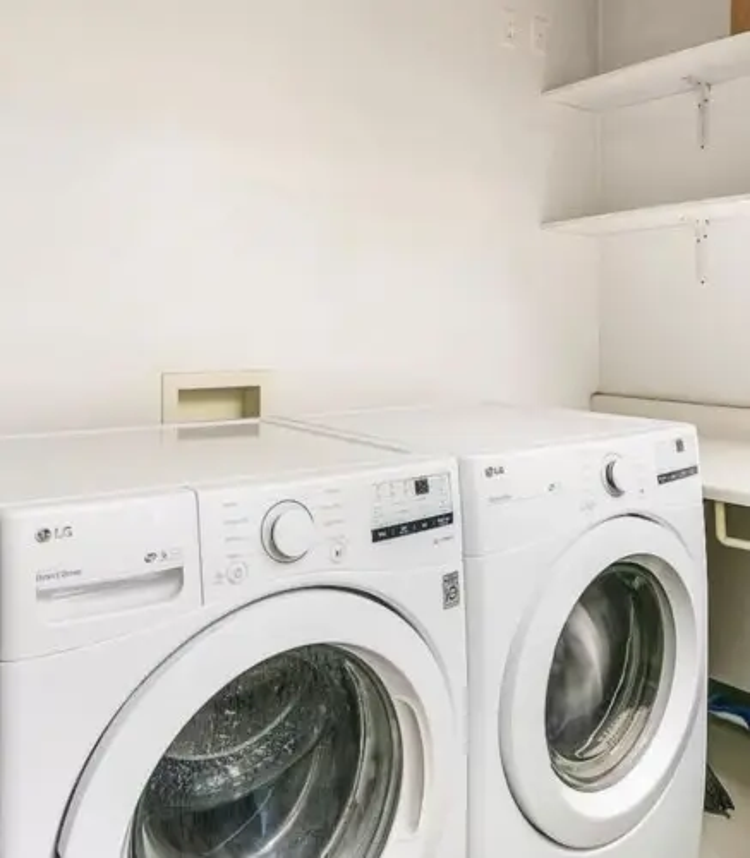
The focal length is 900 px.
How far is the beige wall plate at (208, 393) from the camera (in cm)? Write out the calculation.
Opposite edges: (161, 397), (265, 394)
Actual size ~ 22.2 cm
Apparent size = sqrt((265 - 161)**2 + (397 - 394)**2) = 104 px
Distance = focal length * actual size / apparent size = 900 * 22.2 / 104 = 192.1 cm
